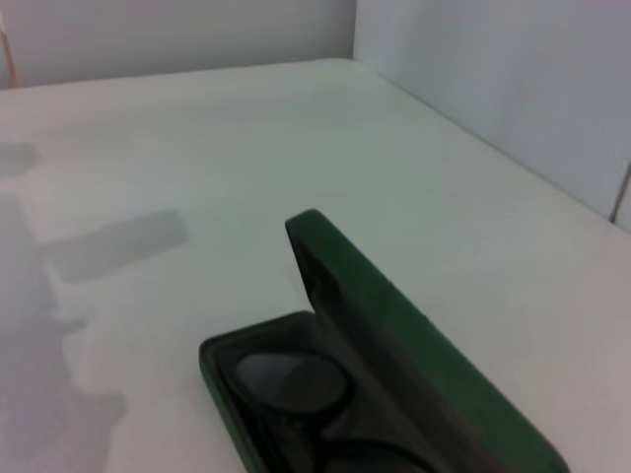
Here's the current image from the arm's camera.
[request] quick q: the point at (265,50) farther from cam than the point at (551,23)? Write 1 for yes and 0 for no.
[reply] 1
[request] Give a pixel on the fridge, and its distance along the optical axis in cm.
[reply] I can't tell, because I don't see any fridge.
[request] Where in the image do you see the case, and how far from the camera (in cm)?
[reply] (394,325), 21.8 cm
